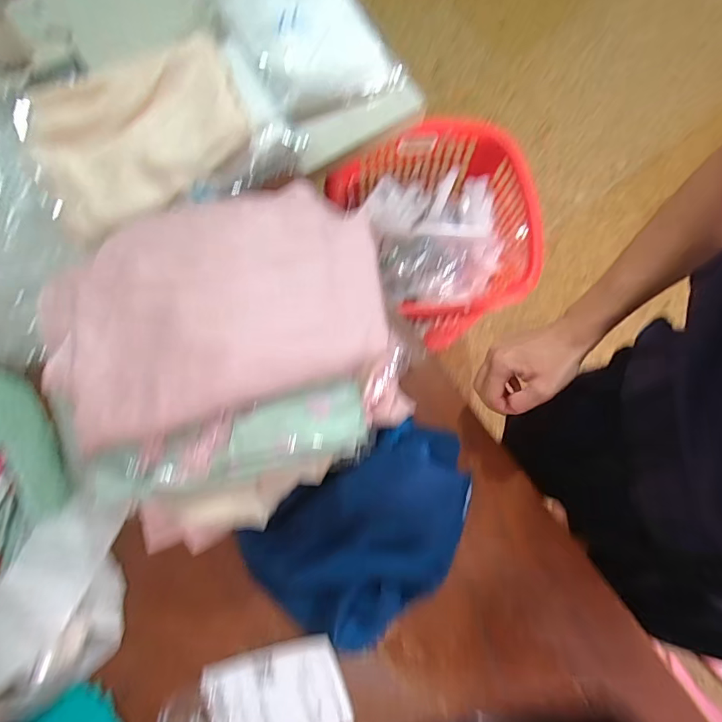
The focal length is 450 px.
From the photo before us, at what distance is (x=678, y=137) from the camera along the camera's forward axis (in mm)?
1610

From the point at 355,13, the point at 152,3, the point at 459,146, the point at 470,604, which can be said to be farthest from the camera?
the point at 459,146

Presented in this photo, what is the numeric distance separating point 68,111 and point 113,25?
39.2 cm

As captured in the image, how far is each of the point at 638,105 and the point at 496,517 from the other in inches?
69.59

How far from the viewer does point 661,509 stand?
406 mm

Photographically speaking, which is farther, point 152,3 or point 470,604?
point 152,3

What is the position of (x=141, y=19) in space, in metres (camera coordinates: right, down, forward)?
(-0.397, -0.620, 0.824)

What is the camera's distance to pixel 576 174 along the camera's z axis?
5.226ft

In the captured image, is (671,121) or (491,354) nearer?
(491,354)

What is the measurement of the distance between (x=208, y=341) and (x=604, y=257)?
1497mm

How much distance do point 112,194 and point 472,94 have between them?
1.601m

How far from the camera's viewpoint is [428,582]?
1.737 ft

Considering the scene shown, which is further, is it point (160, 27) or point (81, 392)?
point (160, 27)

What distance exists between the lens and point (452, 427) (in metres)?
0.590

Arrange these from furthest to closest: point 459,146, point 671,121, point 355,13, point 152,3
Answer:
point 671,121, point 459,146, point 152,3, point 355,13

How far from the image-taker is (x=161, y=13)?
0.824 meters

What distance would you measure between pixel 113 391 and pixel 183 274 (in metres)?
0.121

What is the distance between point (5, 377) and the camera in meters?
0.552

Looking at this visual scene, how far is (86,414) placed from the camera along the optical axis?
38.7 centimetres

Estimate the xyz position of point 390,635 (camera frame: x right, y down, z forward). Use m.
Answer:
(0.034, 0.319, 0.527)

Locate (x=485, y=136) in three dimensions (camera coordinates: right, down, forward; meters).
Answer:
(0.263, -0.475, 0.961)

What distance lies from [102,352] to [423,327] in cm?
74.6

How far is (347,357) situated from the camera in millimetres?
405
